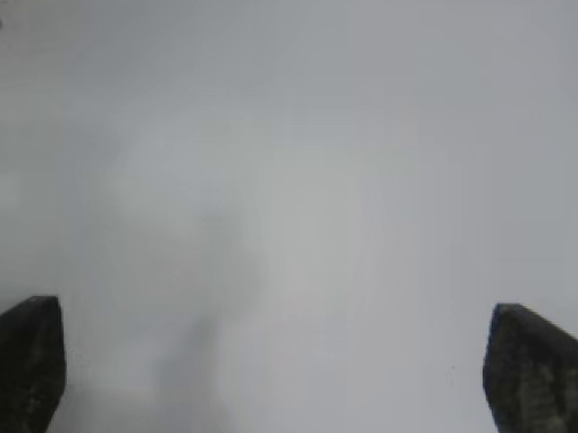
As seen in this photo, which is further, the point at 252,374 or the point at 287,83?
the point at 287,83

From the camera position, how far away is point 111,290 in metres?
0.35

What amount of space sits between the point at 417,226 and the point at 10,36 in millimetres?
338

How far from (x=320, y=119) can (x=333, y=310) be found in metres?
0.14

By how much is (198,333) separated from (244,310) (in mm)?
30

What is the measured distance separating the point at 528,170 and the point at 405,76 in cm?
11.0

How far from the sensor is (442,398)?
33.1 centimetres

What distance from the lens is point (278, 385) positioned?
1.088ft

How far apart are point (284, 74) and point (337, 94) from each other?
4.3 cm

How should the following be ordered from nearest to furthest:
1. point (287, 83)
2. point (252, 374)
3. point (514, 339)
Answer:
1. point (514, 339)
2. point (252, 374)
3. point (287, 83)

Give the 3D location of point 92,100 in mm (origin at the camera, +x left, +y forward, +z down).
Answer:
(143, 419, -85)

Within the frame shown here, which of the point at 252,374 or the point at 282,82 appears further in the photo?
the point at 282,82

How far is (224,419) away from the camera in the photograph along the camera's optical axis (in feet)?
1.06

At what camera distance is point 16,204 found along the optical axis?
381mm

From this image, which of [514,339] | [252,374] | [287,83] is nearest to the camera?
[514,339]

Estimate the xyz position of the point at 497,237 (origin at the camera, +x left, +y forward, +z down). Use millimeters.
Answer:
(-133, 377, 13)

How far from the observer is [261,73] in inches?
17.03

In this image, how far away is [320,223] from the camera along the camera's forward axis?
0.38 metres

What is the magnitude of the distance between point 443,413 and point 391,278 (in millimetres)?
81

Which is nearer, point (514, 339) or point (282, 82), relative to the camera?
point (514, 339)

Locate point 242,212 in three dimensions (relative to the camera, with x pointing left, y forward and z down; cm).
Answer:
(3.1, 38.1, -0.3)

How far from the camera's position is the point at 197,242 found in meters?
0.37

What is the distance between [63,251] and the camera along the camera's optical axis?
36.6 cm
